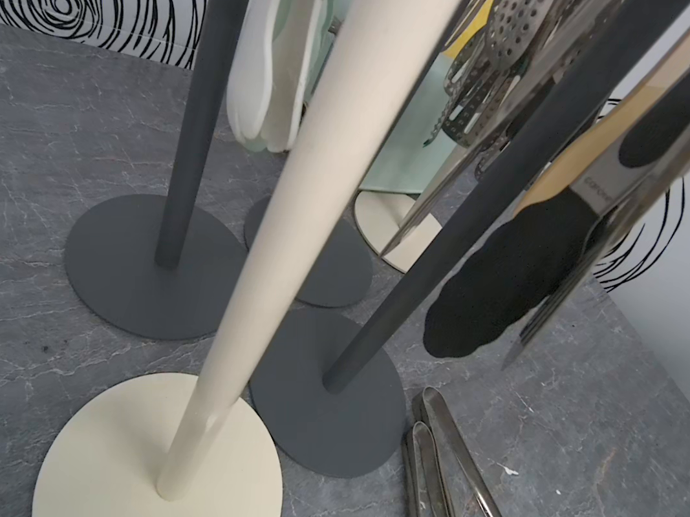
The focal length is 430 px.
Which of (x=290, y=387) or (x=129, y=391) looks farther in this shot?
(x=290, y=387)

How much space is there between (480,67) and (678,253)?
588 mm

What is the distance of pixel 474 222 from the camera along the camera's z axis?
22.6 centimetres

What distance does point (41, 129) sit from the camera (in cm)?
38.0

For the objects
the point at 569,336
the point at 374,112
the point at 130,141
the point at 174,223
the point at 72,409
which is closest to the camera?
the point at 374,112

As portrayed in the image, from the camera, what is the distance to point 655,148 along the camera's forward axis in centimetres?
15.8

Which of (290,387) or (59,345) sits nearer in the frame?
(59,345)

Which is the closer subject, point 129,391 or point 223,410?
point 223,410

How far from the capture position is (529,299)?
7.41 inches

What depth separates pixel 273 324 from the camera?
150 mm

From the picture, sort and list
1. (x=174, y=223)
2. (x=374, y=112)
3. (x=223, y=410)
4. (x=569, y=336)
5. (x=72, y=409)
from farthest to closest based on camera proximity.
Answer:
(x=569, y=336), (x=174, y=223), (x=72, y=409), (x=223, y=410), (x=374, y=112)

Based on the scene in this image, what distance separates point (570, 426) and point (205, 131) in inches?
17.68

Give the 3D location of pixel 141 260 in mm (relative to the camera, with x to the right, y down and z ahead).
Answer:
(-161, 2, 339)

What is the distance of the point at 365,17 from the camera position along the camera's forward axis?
0.10 meters

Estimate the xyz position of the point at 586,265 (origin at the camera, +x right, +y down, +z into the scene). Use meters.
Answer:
(0.096, 0.003, 0.175)

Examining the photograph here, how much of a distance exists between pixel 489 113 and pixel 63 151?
1.143 ft

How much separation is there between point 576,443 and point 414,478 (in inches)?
9.02

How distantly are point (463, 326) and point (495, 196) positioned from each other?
62mm

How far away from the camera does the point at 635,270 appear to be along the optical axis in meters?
0.73

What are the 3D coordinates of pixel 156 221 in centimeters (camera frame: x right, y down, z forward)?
(-16.1, -2.9, 37.1)

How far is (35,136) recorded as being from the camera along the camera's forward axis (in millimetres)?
371

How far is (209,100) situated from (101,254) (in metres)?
0.15

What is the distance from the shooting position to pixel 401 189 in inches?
22.26
